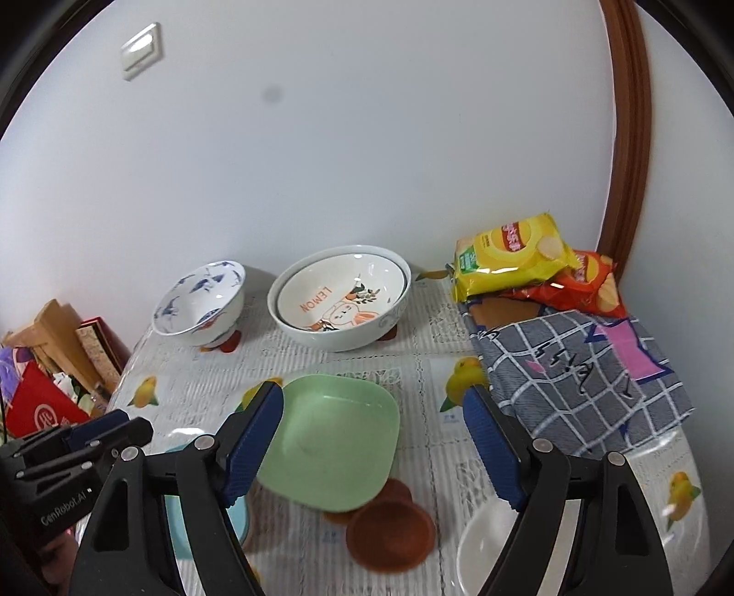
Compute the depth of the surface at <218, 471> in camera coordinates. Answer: It's roughly 0.063 meters from the lens.
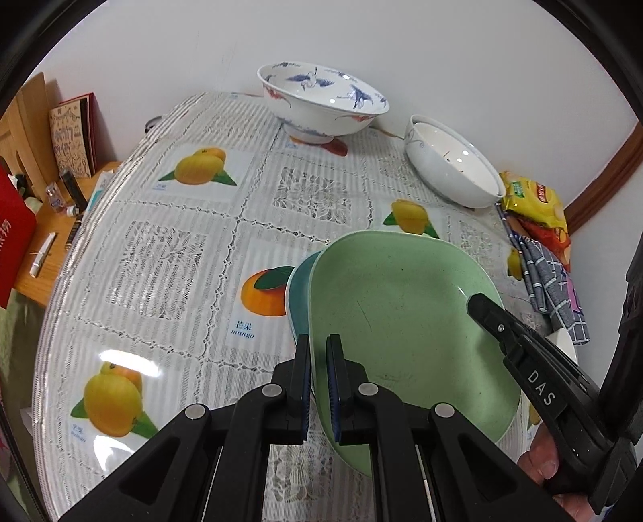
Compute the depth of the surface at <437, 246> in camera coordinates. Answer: It's roughly 0.167 meters from the lens.
